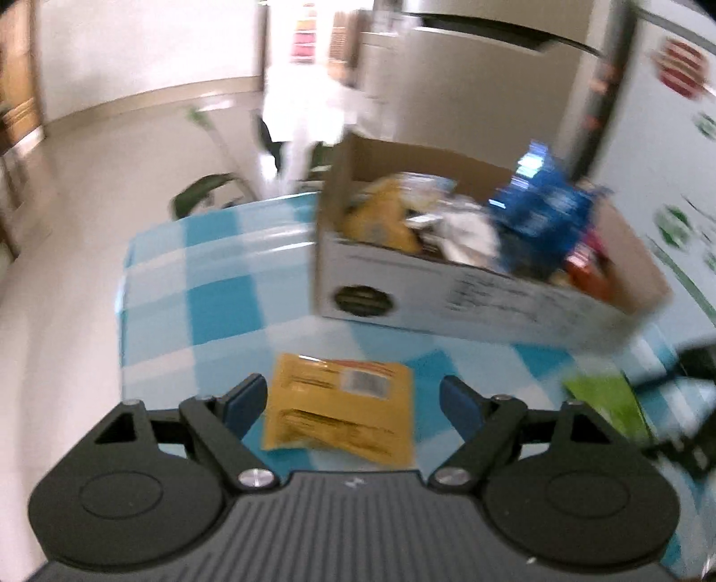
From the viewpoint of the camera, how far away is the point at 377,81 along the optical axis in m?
1.13

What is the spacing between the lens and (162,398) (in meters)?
0.18

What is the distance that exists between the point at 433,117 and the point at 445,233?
0.64 metres

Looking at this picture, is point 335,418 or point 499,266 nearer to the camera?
point 335,418

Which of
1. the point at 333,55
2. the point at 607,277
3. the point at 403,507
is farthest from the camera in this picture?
the point at 333,55

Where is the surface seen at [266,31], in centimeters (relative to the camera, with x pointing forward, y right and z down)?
(161.7, -58.4, -178.8)

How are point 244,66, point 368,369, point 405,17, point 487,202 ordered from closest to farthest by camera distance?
point 368,369 < point 487,202 < point 405,17 < point 244,66

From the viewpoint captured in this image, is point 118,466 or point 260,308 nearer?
point 118,466

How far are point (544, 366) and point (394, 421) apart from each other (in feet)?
0.44

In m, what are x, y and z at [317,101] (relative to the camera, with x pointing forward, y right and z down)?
(1.813, -0.233, -1.242)

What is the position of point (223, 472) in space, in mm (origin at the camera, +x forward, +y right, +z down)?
(62, -29, 38)

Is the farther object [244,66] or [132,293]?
[244,66]

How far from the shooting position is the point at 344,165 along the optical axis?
280 millimetres

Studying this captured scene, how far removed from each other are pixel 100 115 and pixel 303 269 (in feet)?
8.05

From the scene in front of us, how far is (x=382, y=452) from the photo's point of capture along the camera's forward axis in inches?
6.46

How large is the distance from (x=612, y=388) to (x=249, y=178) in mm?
1082

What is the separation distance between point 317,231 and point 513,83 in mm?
524

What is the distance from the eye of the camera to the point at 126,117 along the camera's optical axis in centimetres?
149.8

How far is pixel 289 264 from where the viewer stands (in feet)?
0.88

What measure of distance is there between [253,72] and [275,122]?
32.49 inches

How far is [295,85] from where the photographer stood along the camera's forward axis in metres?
2.14

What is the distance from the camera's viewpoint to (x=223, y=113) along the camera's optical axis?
1.53 metres

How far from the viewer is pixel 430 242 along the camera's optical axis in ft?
0.73
